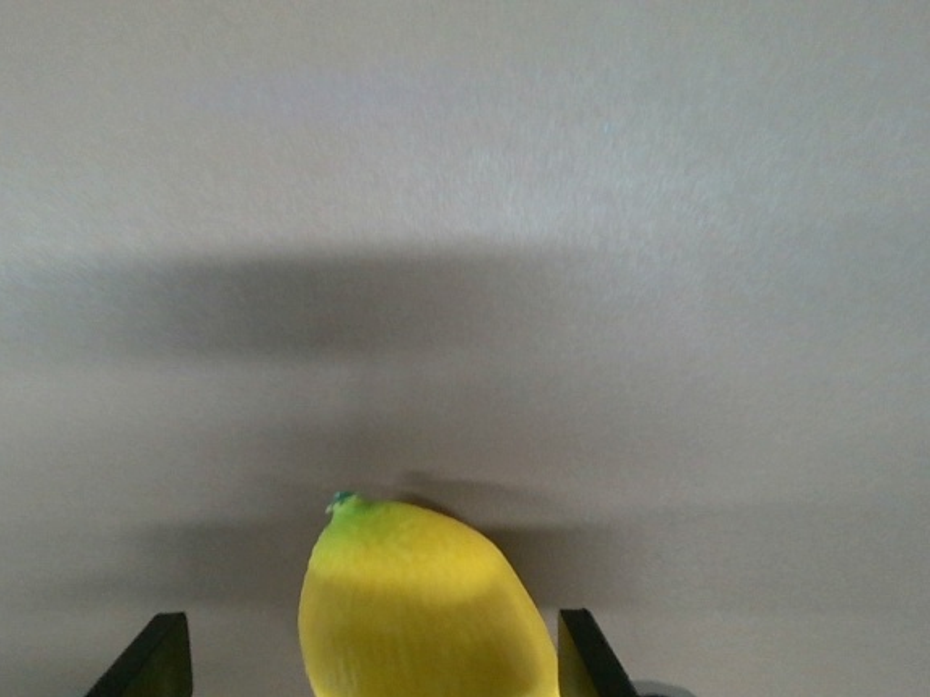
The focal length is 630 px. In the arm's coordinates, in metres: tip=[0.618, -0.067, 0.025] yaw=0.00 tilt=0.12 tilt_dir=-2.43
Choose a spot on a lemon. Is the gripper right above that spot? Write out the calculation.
Lemon: at (429, 654)
Spot straight below the gripper: (375, 618)
Gap right in the picture ≈ 0.015 m
Gap up in the picture ≈ 0.000 m
Picture right, in the arm's axes = (cos(yaw), sin(yaw)) = (cos(0.00), sin(0.00)) = (1.000, 0.000)
Picture up, in the arm's axes = (-sin(yaw), cos(yaw)) = (0.000, 1.000)
Move = gap right × picture right + gap up × picture up = 0.015 × (1.000, 0.000) + 0.000 × (0.000, 1.000) = (0.015, 0.000) m
Target = tip + move = (0.618, -0.067) + (0.015, 0.000) = (0.633, -0.067) m
Distance to move = √(0.015² + 0.000²) = 0.015 m
Lined up (within 0.02 m)? 0.015 < 0.02, so yes
